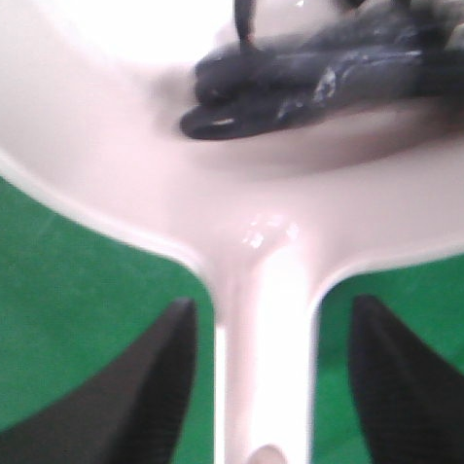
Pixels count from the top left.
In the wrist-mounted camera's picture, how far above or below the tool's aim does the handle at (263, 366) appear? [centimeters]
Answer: Down 0.7 cm
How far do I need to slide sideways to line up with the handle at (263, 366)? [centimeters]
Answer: Left 0.3 cm
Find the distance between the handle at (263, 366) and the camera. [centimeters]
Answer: Approximately 11.9 cm
